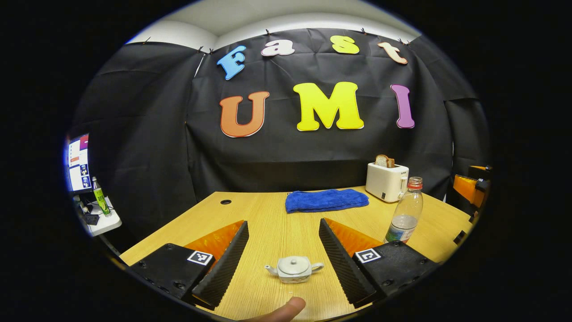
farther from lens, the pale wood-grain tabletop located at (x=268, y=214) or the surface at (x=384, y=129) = the surface at (x=384, y=129)
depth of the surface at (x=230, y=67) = 27.4 in
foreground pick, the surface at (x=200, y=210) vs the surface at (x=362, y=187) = the surface at (x=200, y=210)
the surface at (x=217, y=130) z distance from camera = 28.3 in
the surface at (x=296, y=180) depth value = 27.7 in
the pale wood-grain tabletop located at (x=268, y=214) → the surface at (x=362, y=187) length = 19.7 in
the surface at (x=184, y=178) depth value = 28.1 in
